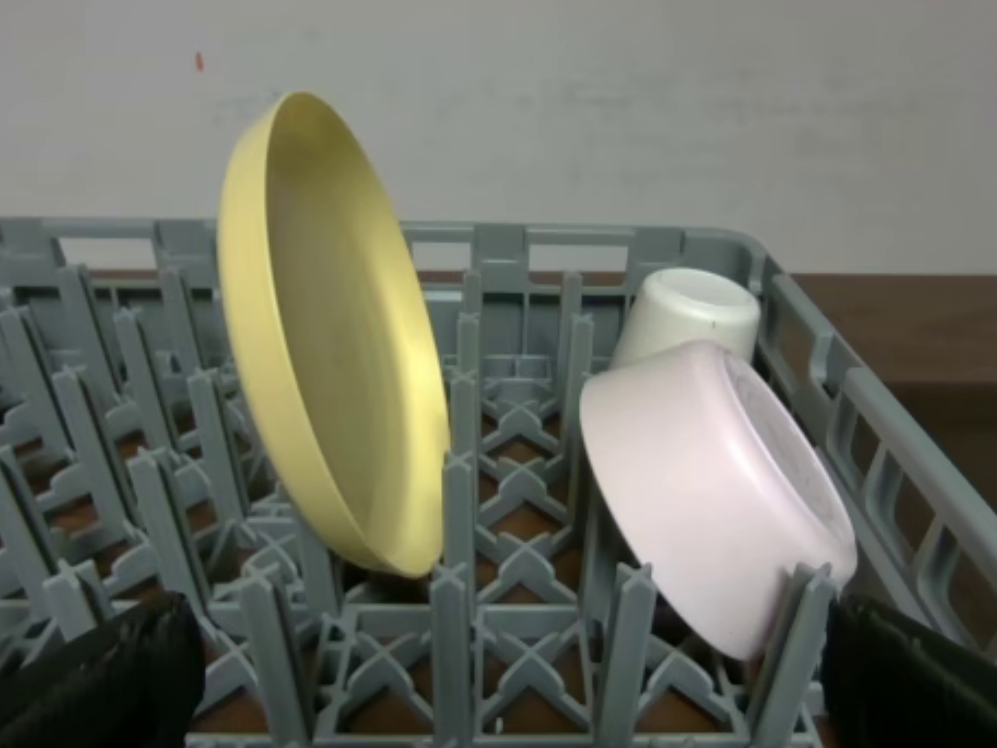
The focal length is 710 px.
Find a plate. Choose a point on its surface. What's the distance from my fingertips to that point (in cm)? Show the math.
Where the fingertips would meet: pixel (503, 633), depth ≈ 9.5 cm
Plate: pixel (331, 335), depth ≈ 29.3 cm
Forward = object depth - fingertip depth = 29.3 - 9.5 = 19.8 cm
Right of the fingertips ≈ -7.3 cm
Down from the fingertips ≈ -5.3 cm
Distance = sqrt(forward^2 + right^2 + down^2) = sqrt(19.8^2 + (-7.3)^2 + (-5.3)^2) = 21.8 cm
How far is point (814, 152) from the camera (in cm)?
58.0
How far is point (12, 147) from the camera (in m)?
0.559
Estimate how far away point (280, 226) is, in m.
0.261
